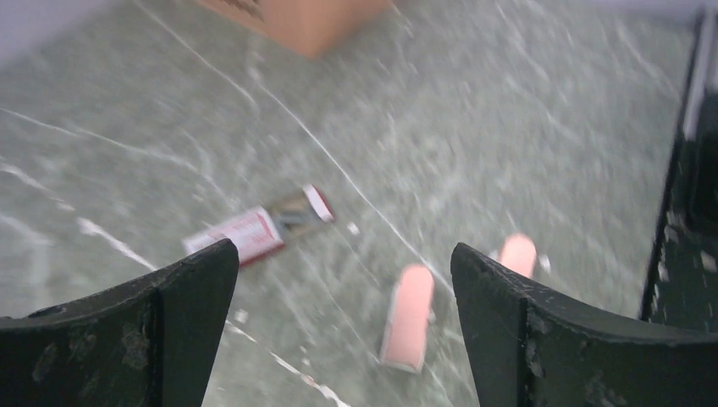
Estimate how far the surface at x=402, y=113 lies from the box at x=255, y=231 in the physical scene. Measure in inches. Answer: 7.9 in or so.
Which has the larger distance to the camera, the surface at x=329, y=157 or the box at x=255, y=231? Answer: My answer is the surface at x=329, y=157.
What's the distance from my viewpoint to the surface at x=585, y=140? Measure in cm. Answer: The depth is 36.9 cm.
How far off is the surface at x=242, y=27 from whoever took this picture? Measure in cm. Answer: Close to 47.7 cm.
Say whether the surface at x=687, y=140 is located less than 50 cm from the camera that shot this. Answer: Yes
